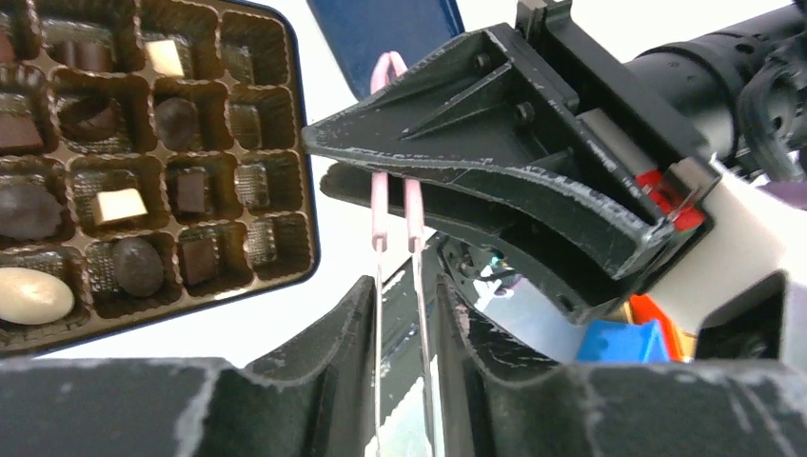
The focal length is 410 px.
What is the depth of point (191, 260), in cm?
26.1
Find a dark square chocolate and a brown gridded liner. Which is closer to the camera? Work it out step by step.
Dark square chocolate: pixel (188, 181), depth: about 25.6 cm
Brown gridded liner: pixel (230, 37), depth: about 28.3 cm
Compare the depths: 25.6 < 28.3
Answer: dark square chocolate
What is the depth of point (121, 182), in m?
0.23
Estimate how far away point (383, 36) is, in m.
0.40
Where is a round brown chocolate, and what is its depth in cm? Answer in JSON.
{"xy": [135, 256], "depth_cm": 24.1}
